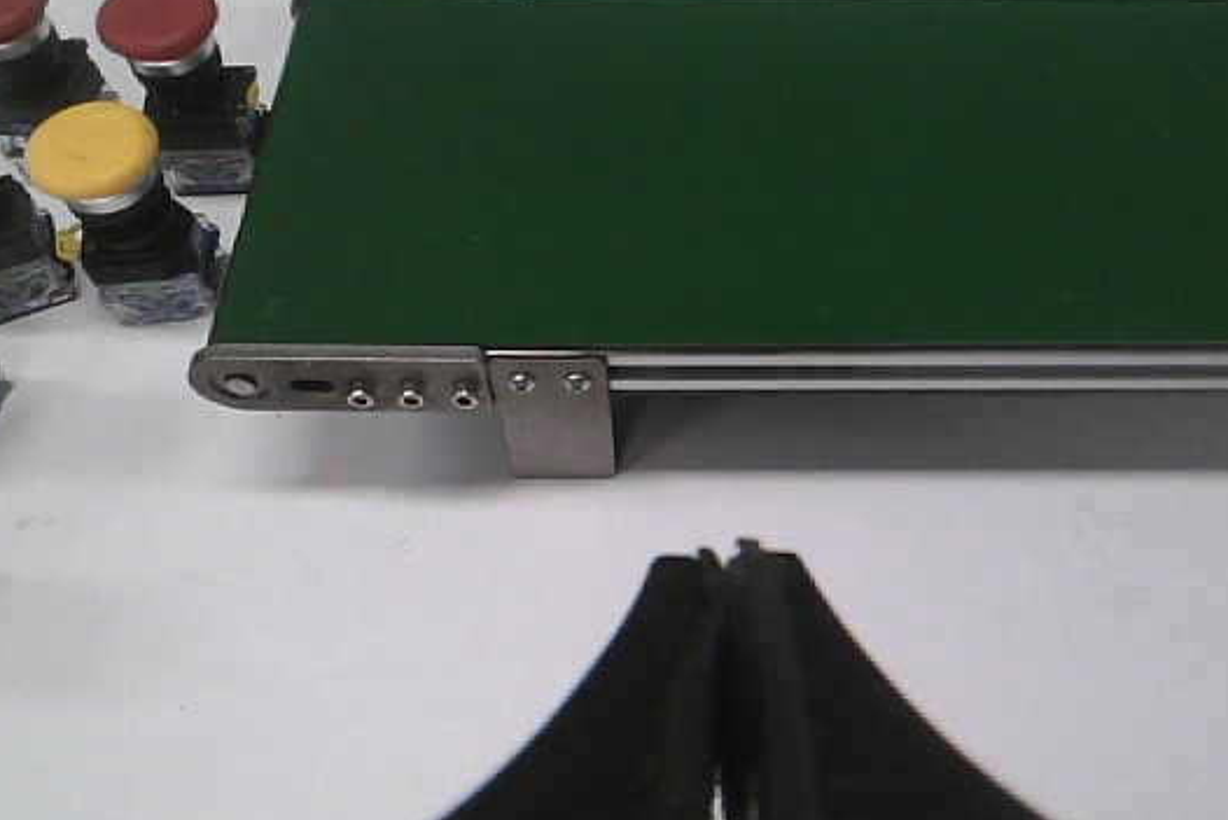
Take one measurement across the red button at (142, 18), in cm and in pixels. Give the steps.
True size ≈ 3.7 cm
Edges: (99, 18), (215, 18)
Size in the image = 215 - 99 = 116 px
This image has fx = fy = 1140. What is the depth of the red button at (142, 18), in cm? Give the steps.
Distance = focal length × true size / size in the image = 1140 × 3.7 / 116 = 36.4 cm
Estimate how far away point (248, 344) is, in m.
0.315
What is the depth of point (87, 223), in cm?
35.9
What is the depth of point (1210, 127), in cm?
37.4
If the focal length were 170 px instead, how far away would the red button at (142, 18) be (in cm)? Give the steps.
Distance = focal length × true size / size in the image = 170 × 3.7 / 116 = 5.4 cm
